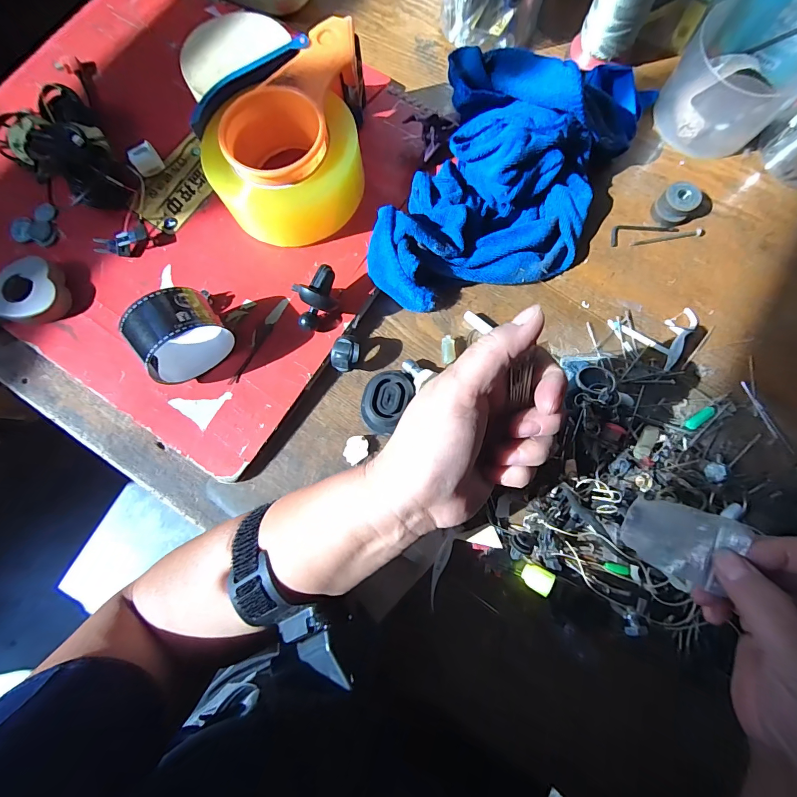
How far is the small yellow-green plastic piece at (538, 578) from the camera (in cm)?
26.8
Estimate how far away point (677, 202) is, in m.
0.324
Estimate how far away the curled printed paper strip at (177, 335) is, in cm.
28.1
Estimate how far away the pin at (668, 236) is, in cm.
33.5
